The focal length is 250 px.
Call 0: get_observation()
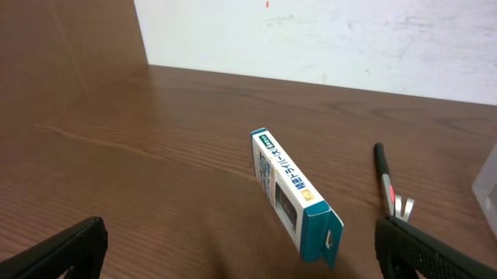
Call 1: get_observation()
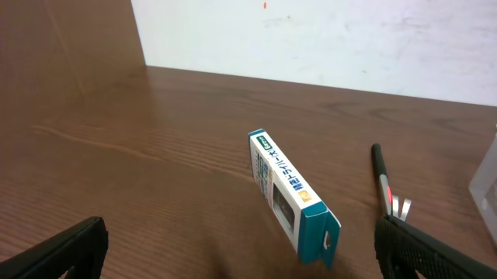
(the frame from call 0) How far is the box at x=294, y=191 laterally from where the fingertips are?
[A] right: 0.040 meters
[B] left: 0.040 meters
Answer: A
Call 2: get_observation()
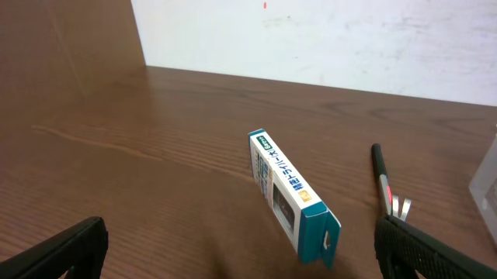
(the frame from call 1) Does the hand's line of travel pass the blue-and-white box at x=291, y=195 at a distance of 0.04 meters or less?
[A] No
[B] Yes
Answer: A
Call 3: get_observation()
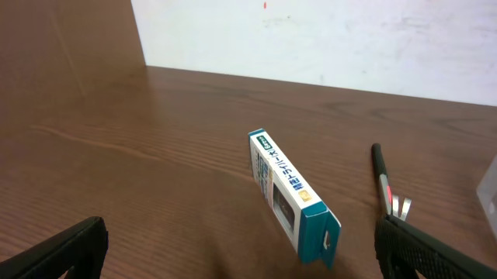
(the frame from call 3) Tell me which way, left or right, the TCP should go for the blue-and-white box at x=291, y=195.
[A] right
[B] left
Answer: A
